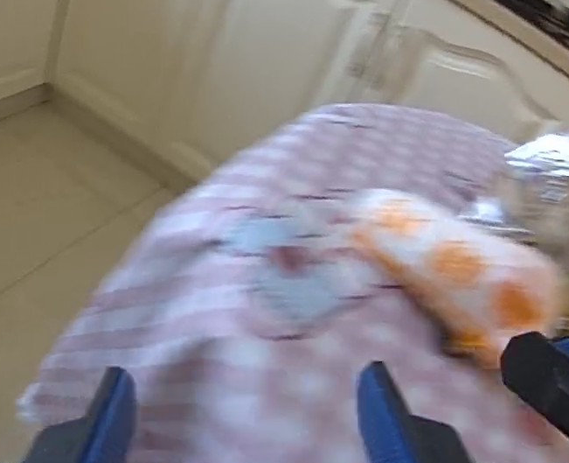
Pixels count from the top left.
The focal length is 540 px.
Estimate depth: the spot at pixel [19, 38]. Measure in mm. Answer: 1185 mm.
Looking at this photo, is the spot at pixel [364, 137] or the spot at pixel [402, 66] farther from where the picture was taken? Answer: The spot at pixel [402, 66].
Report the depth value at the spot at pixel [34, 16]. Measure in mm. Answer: 1179 mm.
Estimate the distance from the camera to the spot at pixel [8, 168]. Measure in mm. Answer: 1199 mm.
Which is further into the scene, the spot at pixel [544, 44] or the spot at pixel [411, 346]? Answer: The spot at pixel [544, 44].
